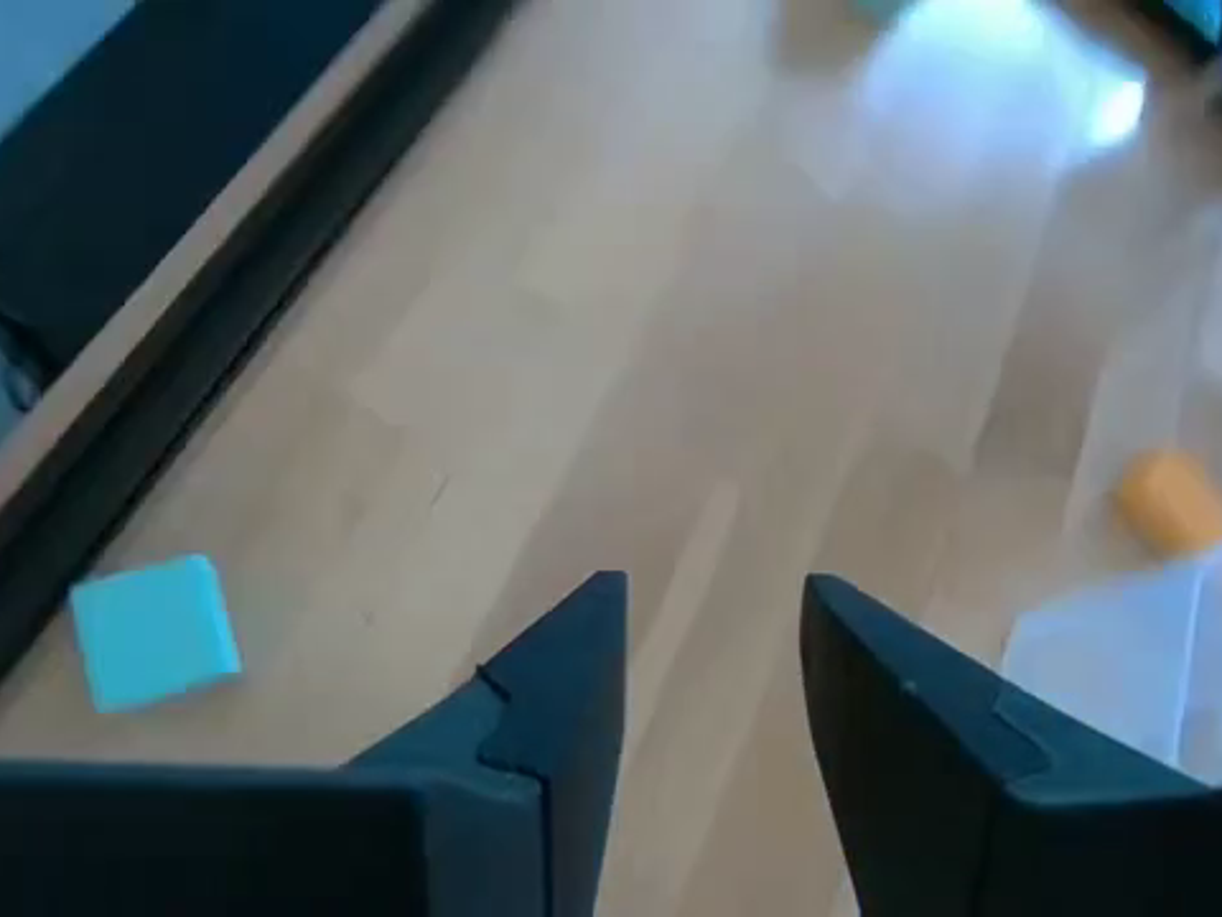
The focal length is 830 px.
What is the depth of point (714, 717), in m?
0.27
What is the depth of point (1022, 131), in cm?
40.0
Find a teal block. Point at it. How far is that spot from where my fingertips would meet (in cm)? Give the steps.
Where the fingertips would meet: pixel (718, 613), depth ≈ 11.0 cm
Teal block: pixel (151, 612), depth ≈ 20.3 cm
Ahead = object depth - fingertip depth = 20.3 - 11.0 = 9.3 cm
Right of the fingertips ≈ -13.2 cm
Down from the fingertips ≈ 1.7 cm
Straight-line distance = sqrt(ahead^2 + right^2 + down^2) = sqrt(9.3^2 + (-13.2)^2 + 1.7^2) = 16.2 cm
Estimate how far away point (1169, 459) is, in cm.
35.3
